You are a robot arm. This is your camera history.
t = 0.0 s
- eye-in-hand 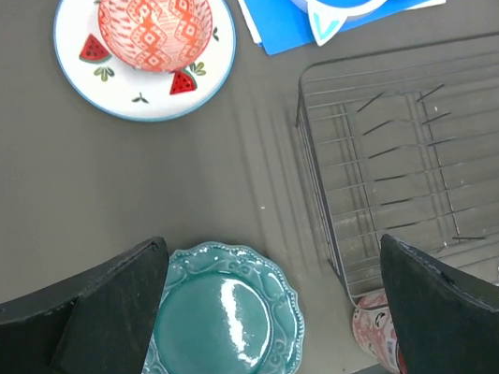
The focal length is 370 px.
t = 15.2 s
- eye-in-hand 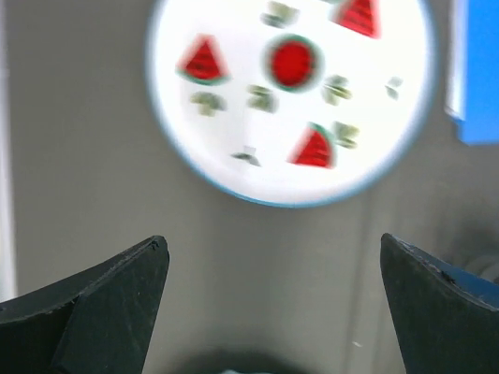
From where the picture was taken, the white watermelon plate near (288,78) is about 28 centimetres away.
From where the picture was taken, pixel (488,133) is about 27 centimetres away.
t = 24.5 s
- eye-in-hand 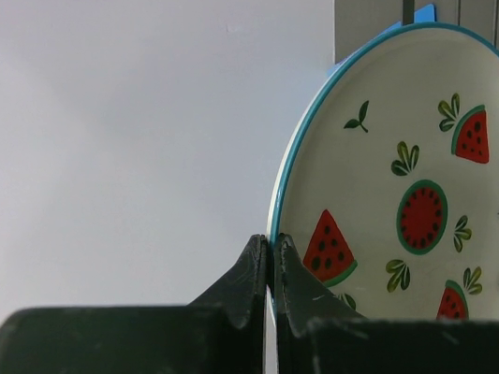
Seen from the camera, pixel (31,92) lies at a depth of 52 centimetres.
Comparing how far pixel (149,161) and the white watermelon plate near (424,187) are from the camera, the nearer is the white watermelon plate near (424,187).
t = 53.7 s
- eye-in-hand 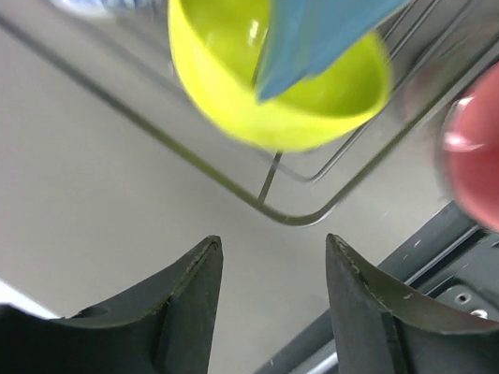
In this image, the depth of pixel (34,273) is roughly 40 centimetres.
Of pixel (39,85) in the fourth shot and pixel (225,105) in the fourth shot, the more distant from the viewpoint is pixel (39,85) in the fourth shot.
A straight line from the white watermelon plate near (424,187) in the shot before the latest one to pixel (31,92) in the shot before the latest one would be 52 centimetres long.
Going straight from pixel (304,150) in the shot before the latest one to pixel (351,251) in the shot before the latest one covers 6 centimetres.
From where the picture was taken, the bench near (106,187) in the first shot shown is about 43 centimetres away.
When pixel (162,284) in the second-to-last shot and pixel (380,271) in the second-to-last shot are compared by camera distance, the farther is pixel (162,284) in the second-to-last shot.
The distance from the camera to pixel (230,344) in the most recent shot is 38 centimetres.
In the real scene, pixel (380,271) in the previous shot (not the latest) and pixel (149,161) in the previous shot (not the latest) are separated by 45 centimetres, point to point.
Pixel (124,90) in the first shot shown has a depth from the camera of 44 centimetres.
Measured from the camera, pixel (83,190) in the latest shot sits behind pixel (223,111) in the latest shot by 19 centimetres.
